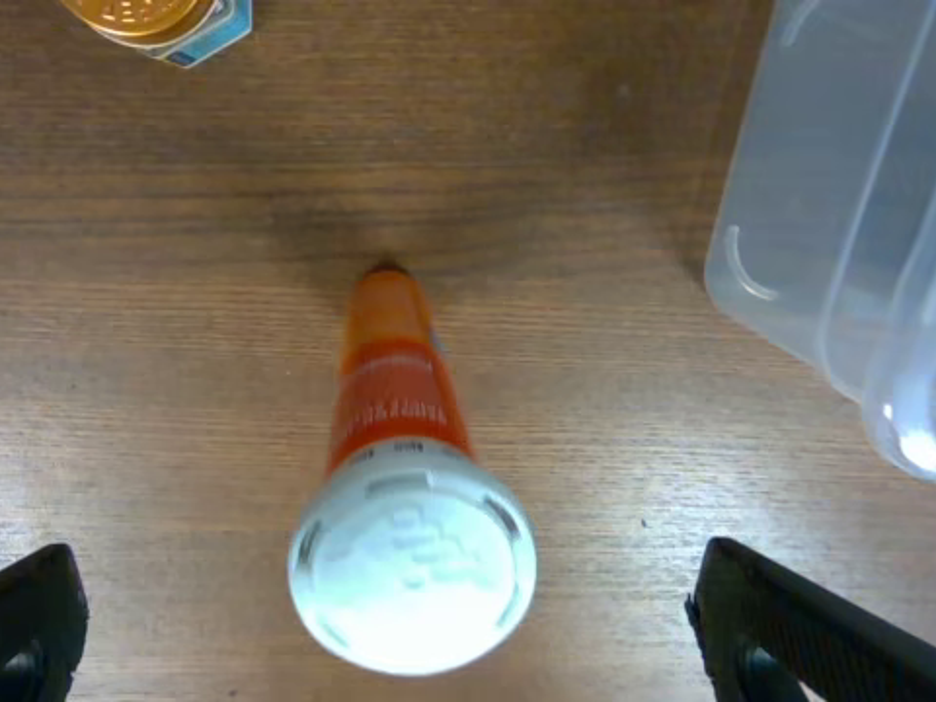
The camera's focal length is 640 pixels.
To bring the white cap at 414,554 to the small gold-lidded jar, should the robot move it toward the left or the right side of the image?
left
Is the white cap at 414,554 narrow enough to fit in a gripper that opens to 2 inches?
Yes
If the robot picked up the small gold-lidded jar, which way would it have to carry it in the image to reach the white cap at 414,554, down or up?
down
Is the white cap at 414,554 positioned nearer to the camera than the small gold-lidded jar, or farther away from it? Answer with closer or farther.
closer
